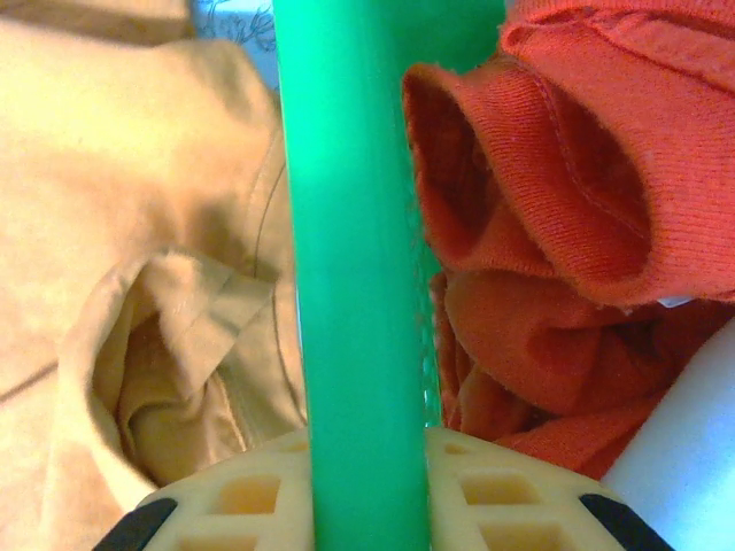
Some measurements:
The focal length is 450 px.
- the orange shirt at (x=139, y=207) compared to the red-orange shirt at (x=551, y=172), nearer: the red-orange shirt
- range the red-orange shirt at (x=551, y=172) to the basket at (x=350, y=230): 43 mm
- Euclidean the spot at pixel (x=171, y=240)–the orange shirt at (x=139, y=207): 19 mm
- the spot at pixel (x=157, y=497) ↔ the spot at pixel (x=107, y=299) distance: 76 mm
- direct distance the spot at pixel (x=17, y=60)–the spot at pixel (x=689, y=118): 230 mm
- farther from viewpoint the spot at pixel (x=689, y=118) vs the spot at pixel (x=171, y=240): the spot at pixel (x=171, y=240)
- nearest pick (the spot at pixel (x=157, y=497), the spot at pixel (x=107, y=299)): the spot at pixel (x=157, y=497)
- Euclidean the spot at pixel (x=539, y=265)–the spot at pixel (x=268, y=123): 128 mm
